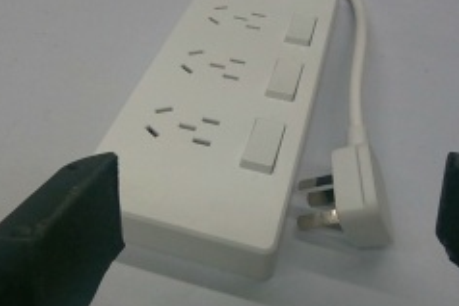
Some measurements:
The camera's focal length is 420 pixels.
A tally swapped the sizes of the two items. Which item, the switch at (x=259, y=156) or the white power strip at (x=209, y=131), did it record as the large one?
the switch
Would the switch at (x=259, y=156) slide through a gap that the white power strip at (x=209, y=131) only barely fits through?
yes
